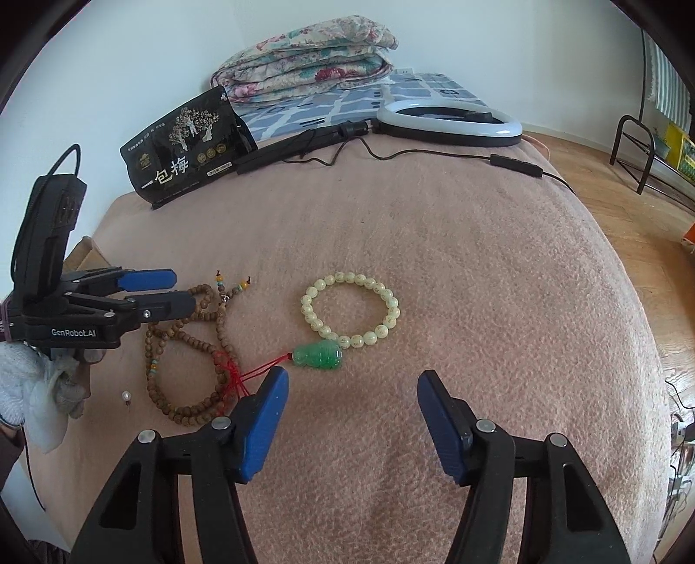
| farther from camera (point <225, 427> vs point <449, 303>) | point <449, 303> |
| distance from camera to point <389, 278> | 18.3 cm |
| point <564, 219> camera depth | 18.9 cm |
